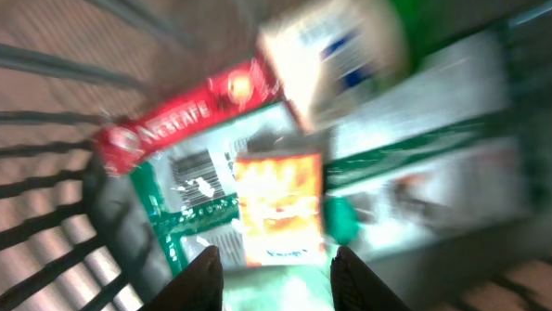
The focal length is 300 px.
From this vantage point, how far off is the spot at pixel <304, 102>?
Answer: about 5.3 inches
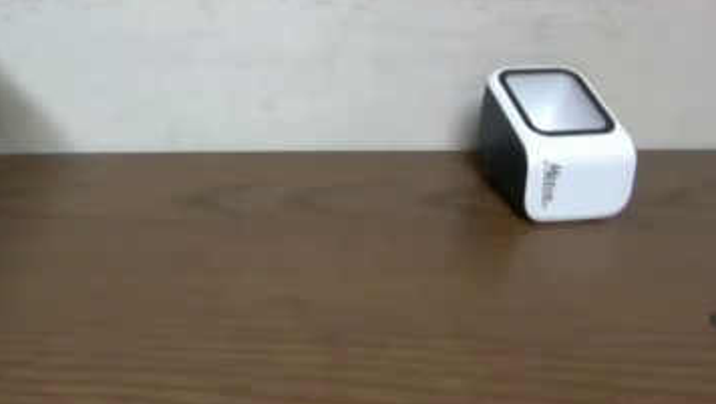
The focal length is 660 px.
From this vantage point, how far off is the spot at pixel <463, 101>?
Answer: about 25.2 inches
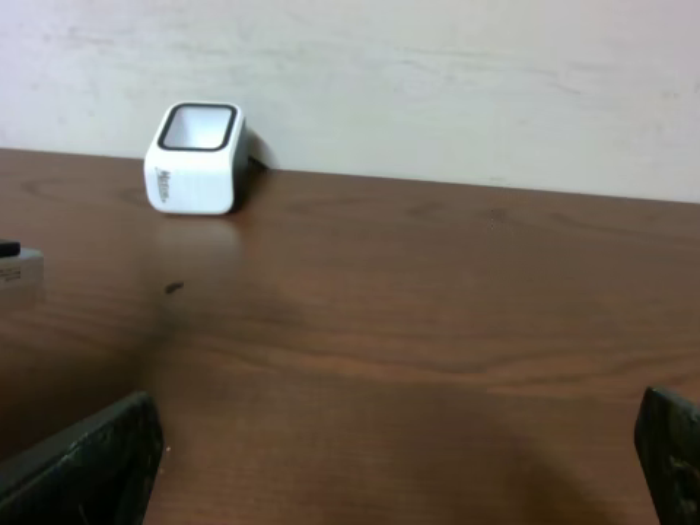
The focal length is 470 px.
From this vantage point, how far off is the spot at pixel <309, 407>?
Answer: about 11.7 inches
